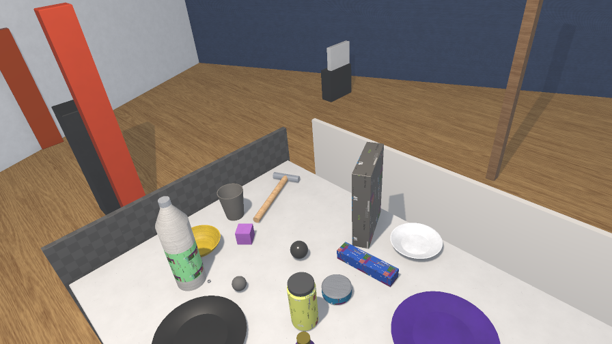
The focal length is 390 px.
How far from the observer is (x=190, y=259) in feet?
3.577

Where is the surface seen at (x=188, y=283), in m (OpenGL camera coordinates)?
(-0.341, -0.325, -1.128)

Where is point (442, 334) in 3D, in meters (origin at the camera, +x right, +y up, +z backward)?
(0.342, -0.408, -0.970)

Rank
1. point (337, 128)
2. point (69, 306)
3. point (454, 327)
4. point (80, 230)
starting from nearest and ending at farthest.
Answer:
point (454, 327)
point (80, 230)
point (337, 128)
point (69, 306)

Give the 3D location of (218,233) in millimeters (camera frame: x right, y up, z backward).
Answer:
(-289, -205, -1287)

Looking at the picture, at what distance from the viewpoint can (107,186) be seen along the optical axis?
2.413m

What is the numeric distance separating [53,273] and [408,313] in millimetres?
2072

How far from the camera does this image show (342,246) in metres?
1.198

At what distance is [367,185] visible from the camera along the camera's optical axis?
43.10 inches

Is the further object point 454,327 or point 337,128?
point 337,128

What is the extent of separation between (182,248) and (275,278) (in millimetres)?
289

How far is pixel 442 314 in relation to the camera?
40.00 inches

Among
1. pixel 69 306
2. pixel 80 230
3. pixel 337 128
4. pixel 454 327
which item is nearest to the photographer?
pixel 454 327

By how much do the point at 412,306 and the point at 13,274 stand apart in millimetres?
2290

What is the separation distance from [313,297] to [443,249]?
0.488 meters

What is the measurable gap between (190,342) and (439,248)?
30.01 inches

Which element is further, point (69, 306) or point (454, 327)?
point (69, 306)

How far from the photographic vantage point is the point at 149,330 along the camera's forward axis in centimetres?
104.4

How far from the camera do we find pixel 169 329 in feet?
3.384

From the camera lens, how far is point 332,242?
4.159 feet

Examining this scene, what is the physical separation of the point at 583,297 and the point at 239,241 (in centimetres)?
107.8

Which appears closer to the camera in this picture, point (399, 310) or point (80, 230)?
point (399, 310)

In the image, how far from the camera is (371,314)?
1.036 metres
